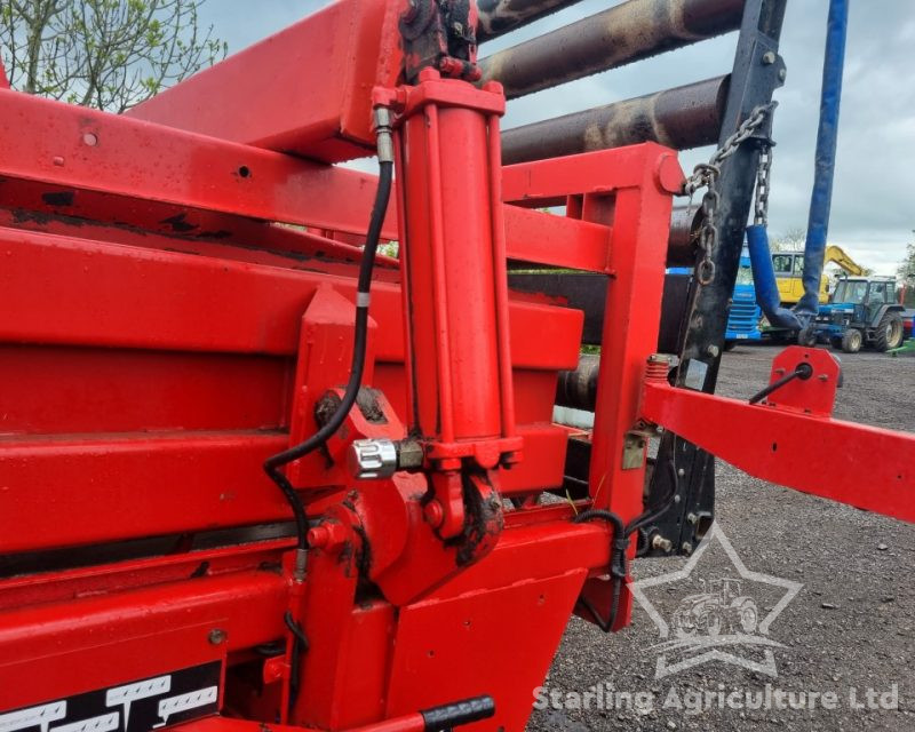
Q1. Estimate the actual length of the red hydraulic cylinder seen at 456,268.
Options: 0.24 m | 0.47 m
A1. 0.47 m

Q2. Edge to edge, how wide is the rusty metal bar seen at 626,125?
Options: 0.08 m | 0.30 m | 0.12 m | 0.19 m
A2. 0.08 m

Q3. Quick one: is the red hydraulic cylinder seen at 456,268 under 0.08 m wide?
Options: Yes | No
A3. No

Q4. Straight-line distance, the rusty metal bar seen at 626,125 to the metal chain seen at 711,191?
Options: 0.20 m | 0.32 m
A4. 0.32 m

